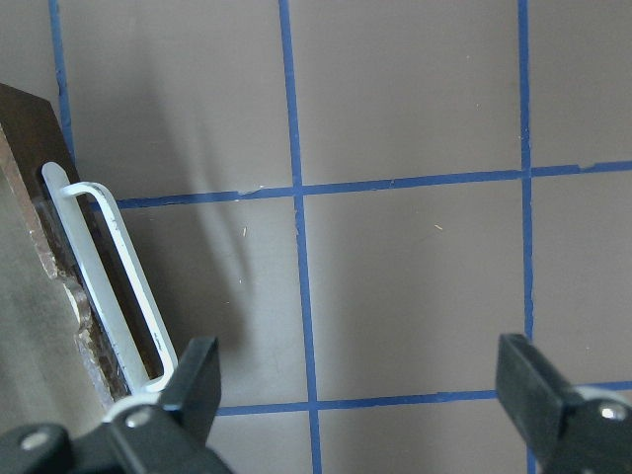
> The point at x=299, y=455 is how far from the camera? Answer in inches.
Approximately 20.2 in.
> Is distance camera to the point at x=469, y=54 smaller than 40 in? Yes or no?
Yes
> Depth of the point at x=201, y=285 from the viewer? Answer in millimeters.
Somewhere near 494 mm.
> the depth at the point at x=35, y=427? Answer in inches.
Roughly 3.8 in from the viewpoint.
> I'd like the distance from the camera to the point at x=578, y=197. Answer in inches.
The point at x=578, y=197 sits about 18.7 in away.
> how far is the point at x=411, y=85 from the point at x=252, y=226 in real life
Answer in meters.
About 0.218 m, straight-line.
